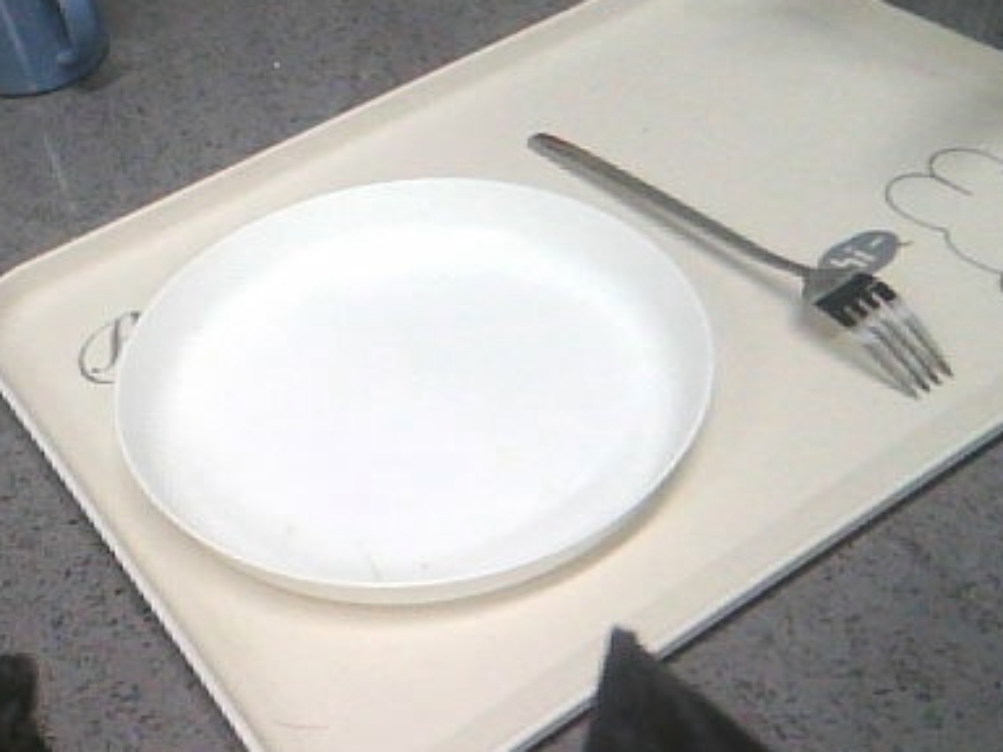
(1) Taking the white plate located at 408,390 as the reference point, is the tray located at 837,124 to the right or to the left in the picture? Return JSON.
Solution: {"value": "right"}
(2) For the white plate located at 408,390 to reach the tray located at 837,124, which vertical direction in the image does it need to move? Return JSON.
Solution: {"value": "up"}
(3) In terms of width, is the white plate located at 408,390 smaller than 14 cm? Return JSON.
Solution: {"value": false}
